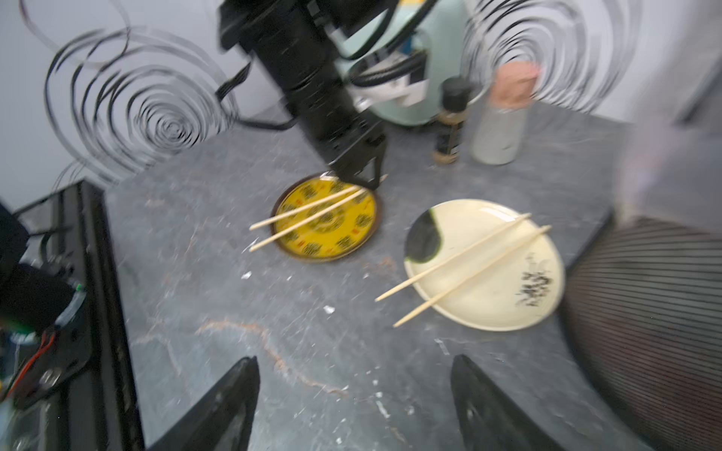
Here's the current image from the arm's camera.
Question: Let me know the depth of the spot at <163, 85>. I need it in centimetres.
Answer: It's roughly 50.7 centimetres from the lens.

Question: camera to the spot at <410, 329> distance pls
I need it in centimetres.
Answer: Maybe 24.9 centimetres.

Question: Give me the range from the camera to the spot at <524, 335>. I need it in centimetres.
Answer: The spot at <524, 335> sits about 23.4 centimetres away.

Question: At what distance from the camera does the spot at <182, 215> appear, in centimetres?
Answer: 39.8 centimetres or so.

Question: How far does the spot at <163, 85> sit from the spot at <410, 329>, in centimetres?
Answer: That's roughly 62.2 centimetres.

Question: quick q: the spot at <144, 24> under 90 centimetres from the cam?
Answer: yes

